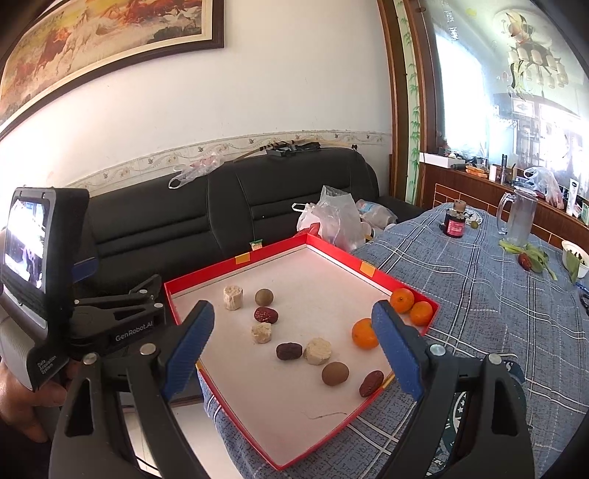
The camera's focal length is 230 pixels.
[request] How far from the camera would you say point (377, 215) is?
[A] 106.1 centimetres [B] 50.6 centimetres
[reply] A
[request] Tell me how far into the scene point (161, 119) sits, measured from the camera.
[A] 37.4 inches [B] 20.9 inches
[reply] A
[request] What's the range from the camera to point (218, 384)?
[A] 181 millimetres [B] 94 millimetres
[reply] A
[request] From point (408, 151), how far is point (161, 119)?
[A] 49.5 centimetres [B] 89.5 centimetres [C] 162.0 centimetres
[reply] C
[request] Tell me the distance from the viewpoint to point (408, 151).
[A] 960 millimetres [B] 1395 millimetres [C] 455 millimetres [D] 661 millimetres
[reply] B
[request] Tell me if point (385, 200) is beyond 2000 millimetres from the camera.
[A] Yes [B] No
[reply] B
